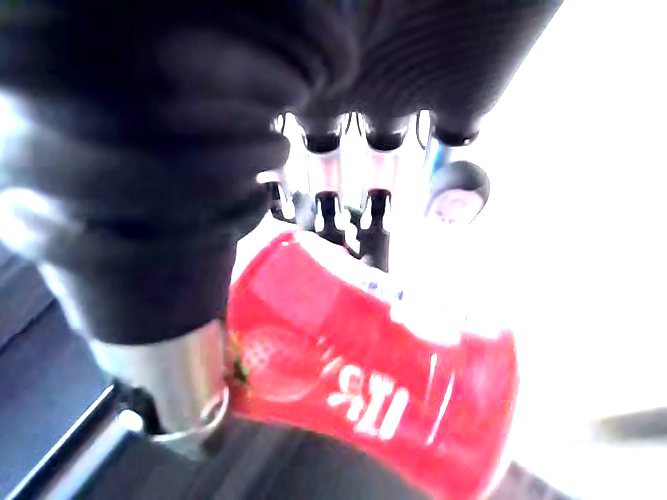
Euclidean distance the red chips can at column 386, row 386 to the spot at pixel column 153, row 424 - 5.9cm.
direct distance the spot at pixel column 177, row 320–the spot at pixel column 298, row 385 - 3.9cm.
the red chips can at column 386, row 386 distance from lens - 8.9cm.
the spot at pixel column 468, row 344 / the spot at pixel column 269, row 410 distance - 6.0cm.
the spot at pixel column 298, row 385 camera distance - 8.7cm.
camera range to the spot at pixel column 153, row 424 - 7.4cm.
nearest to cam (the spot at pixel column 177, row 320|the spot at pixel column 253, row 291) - The spot at pixel column 177, row 320.
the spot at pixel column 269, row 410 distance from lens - 8.5cm.
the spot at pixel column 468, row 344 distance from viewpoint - 9.3cm.
